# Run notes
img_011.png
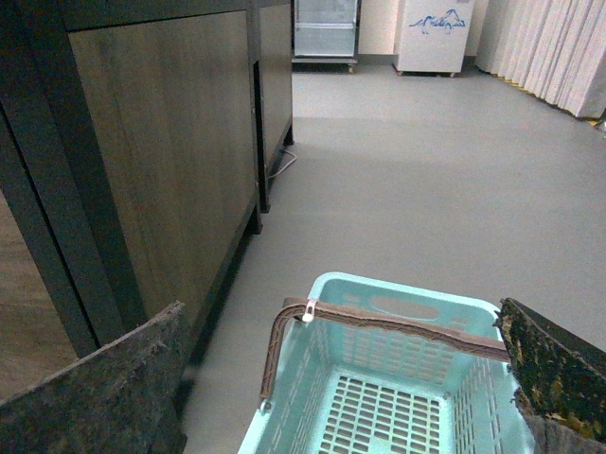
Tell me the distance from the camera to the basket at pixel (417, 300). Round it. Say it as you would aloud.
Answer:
Fifty-nine centimetres
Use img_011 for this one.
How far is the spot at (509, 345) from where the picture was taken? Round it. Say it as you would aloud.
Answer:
Nine centimetres
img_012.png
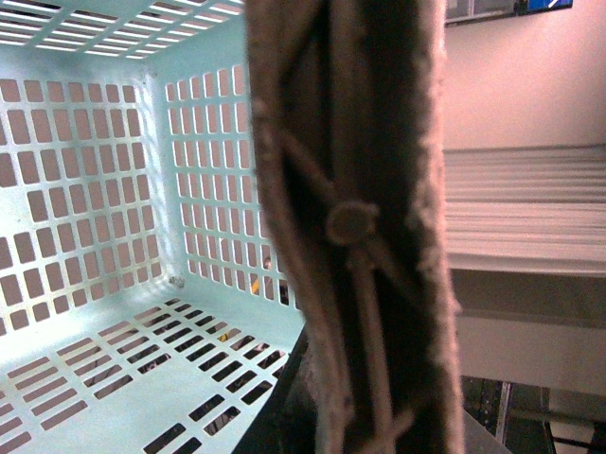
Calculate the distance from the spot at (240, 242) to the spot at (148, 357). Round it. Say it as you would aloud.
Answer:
Eleven centimetres
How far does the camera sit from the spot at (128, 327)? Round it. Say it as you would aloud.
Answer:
Thirty centimetres
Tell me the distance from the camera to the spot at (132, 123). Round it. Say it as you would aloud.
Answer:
Thirty centimetres
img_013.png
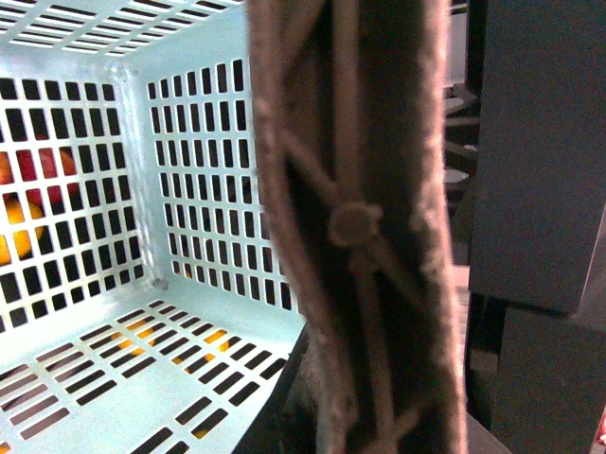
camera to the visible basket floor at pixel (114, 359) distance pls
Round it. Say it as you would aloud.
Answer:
Twenty-seven centimetres
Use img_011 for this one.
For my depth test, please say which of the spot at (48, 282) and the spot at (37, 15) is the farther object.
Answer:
The spot at (48, 282)
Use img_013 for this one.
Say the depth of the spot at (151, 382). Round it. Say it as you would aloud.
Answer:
Twenty-five centimetres
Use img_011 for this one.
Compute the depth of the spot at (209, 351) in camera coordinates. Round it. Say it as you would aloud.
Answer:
Seventy-two centimetres
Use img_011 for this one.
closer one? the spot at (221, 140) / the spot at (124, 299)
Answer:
The spot at (124, 299)
